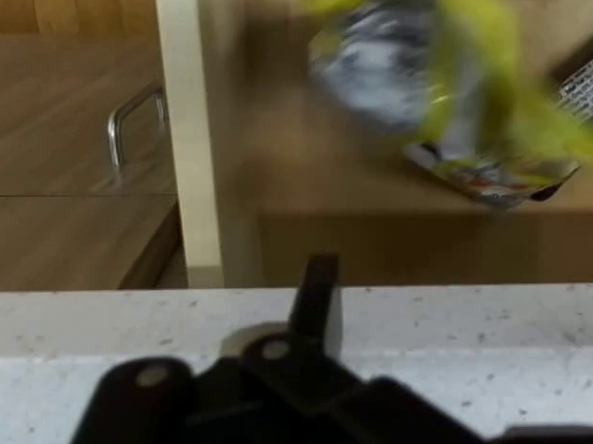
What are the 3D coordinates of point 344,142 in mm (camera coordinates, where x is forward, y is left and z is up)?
(335, -23, 38)

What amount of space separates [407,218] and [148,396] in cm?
25.0

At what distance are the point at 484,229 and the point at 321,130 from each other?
0.095 m

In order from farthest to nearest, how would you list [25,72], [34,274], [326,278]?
[25,72] → [34,274] → [326,278]

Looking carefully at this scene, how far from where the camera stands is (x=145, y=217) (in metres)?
0.373

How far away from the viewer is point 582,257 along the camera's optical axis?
33.7 cm

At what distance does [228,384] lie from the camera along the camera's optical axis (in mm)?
119

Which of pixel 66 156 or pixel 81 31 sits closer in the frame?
pixel 66 156

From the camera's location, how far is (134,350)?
0.566 ft

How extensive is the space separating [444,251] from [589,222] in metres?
0.074

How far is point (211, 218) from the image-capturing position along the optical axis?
0.254 m

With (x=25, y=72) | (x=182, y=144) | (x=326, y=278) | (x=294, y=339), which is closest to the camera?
(x=294, y=339)

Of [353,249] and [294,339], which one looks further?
[353,249]

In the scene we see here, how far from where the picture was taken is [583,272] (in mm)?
338

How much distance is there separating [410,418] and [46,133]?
469 mm

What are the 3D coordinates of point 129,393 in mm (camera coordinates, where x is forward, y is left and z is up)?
(109, 24, -25)

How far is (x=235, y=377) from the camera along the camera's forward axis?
4.68 inches

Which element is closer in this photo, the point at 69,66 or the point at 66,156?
the point at 66,156

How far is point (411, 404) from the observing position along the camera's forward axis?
9.4 cm

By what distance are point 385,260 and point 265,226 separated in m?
0.062

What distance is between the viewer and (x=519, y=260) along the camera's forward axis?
1.121ft

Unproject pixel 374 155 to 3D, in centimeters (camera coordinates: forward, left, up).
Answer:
(33.5, -3.8, 3.2)

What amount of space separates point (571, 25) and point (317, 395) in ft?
0.865
